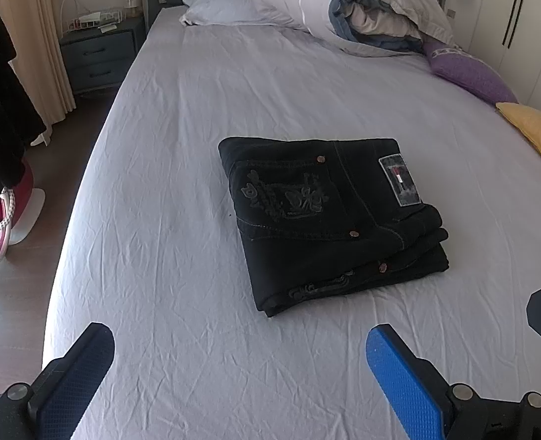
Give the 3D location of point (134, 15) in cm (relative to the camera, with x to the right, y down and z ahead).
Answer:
(-81.9, -132.8, 149.0)

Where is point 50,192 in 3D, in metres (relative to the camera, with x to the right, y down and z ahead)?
(-1.045, -0.150, 1.193)

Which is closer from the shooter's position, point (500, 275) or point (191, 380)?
point (191, 380)

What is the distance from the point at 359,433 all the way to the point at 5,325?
4.072 ft

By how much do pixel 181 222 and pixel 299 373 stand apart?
0.218 metres

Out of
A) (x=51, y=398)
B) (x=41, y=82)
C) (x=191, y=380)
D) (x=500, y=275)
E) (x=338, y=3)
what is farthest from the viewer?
(x=41, y=82)

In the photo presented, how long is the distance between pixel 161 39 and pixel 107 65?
0.764m

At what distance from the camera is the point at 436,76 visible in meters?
0.955

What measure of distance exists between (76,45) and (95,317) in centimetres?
178.5

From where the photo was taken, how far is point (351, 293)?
299mm

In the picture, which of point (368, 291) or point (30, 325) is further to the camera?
point (30, 325)

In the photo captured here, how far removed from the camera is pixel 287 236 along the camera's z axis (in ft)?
1.000

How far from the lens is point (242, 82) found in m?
0.666

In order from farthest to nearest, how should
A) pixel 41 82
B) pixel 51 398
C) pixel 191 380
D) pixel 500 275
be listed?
pixel 41 82 > pixel 500 275 > pixel 191 380 > pixel 51 398

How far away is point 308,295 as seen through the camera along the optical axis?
0.268 meters

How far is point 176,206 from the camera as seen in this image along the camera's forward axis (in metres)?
0.374

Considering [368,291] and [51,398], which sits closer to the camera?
[51,398]

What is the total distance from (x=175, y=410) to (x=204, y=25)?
53.80 inches

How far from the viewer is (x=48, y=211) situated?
1.128 meters

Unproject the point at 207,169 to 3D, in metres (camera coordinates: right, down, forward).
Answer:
(-0.090, -0.074, 0.430)

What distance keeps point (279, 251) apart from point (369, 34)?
1.028m

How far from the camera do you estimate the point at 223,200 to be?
388mm

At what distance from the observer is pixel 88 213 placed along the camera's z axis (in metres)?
0.354
